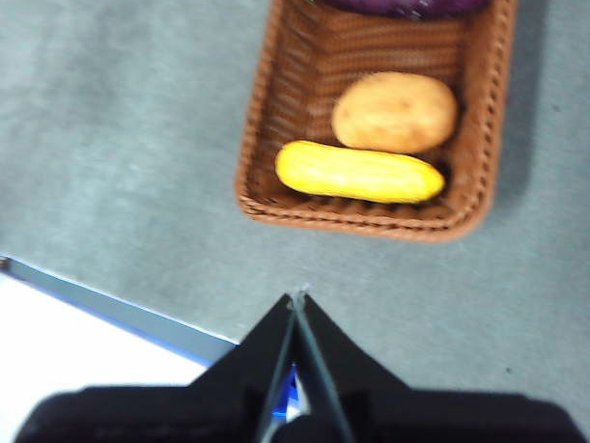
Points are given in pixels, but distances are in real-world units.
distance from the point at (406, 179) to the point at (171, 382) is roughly twenty-nine centimetres
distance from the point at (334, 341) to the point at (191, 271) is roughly thirty-five centimetres
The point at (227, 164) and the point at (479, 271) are twenty-five centimetres apart.
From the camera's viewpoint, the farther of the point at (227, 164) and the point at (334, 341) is the point at (227, 164).
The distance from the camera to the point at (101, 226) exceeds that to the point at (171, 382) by seven centimetres.
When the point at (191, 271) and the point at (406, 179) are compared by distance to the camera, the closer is the point at (406, 179).
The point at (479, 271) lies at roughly thirty-three centimetres from the camera.
